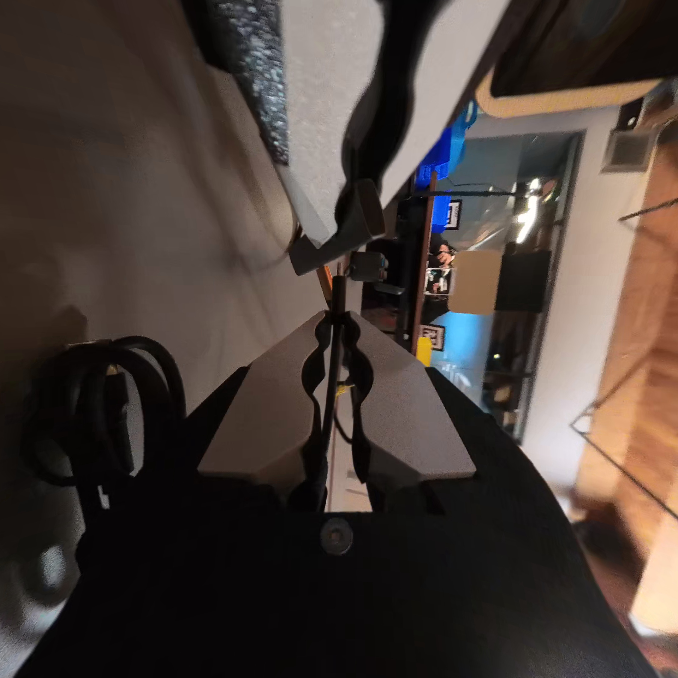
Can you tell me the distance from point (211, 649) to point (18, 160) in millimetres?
120

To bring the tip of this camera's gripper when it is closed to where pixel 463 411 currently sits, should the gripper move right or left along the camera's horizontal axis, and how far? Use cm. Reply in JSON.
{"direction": "right", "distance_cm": 3.5}

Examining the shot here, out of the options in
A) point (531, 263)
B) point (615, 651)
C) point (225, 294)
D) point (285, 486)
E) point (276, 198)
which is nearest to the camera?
point (615, 651)

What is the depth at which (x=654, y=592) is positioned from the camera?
2.42m

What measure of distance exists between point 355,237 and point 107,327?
100mm

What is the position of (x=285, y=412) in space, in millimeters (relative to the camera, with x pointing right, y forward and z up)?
(-15, 79, -20)

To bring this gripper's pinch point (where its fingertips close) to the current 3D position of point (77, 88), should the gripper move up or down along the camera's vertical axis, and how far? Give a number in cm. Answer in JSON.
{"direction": "up", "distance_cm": 6.4}

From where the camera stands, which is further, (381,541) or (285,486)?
(285,486)

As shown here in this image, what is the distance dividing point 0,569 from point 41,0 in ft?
0.53

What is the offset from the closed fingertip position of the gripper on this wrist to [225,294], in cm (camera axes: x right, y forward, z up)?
(-6.7, 1.4, 1.3)

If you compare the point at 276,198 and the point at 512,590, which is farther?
the point at 276,198

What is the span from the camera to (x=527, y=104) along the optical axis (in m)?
0.35

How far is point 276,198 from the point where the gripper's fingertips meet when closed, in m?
0.12

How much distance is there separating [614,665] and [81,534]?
148mm

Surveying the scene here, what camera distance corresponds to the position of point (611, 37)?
31.1 centimetres

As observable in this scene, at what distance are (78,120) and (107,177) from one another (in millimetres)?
16

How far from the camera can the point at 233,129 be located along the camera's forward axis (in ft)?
0.52

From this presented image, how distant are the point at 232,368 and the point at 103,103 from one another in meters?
0.13

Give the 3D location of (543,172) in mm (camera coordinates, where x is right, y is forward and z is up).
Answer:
(2381, 3304, 1938)

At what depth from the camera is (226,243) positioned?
16.4cm

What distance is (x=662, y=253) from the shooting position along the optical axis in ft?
9.75

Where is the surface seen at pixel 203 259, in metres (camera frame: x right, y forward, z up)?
(-0.070, 0.148, 0.041)

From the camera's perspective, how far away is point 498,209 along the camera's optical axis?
3.51 m

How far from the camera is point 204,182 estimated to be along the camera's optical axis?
0.467 feet

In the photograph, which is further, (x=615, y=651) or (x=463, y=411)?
(x=463, y=411)

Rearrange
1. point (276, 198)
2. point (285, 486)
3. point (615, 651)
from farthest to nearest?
point (276, 198), point (285, 486), point (615, 651)

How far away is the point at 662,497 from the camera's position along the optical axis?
2.86 meters
